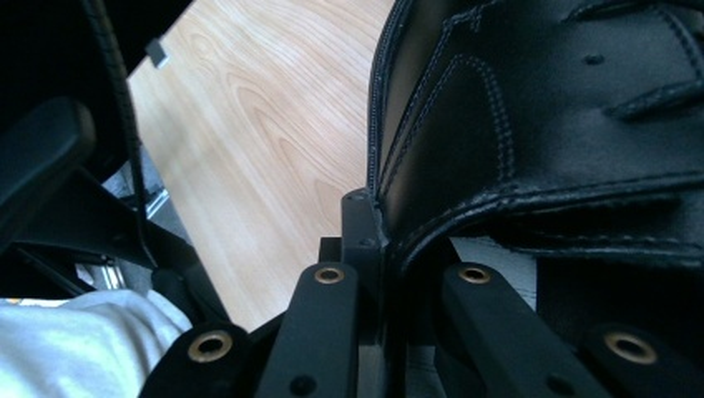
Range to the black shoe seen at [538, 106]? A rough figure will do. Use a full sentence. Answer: Looking through the camera, the black shoe seen at [538, 106] is about 3in away.
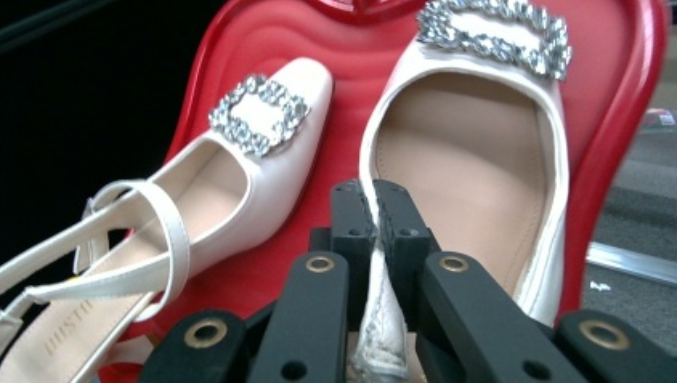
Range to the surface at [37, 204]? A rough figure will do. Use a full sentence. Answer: Looking through the camera, the surface at [37, 204] is about 37in away.
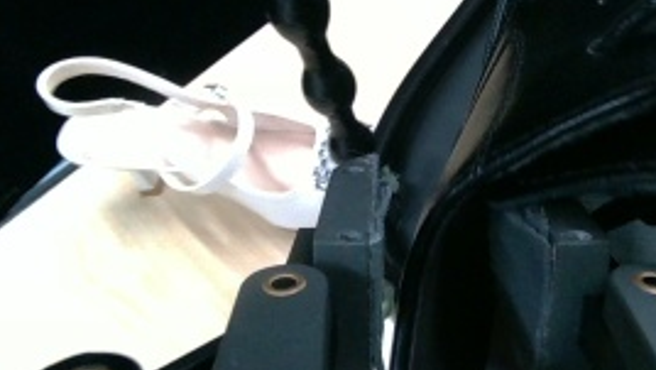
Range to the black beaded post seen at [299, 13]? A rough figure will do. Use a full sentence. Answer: Looking through the camera, the black beaded post seen at [299, 13] is about 5in away.
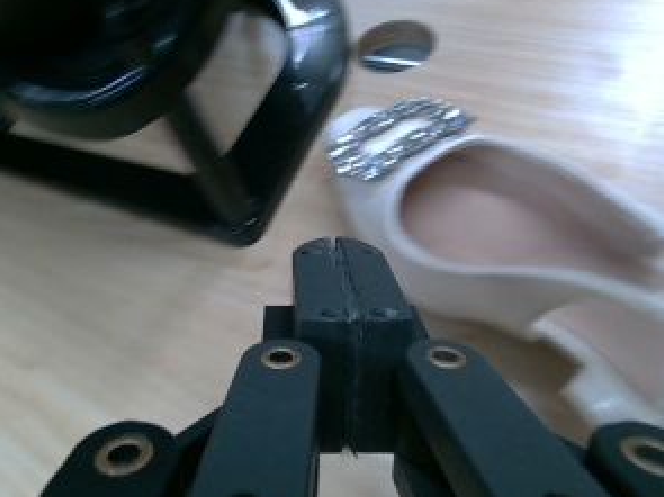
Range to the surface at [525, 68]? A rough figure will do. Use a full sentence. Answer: Looking through the camera, the surface at [525, 68] is about 11in away.
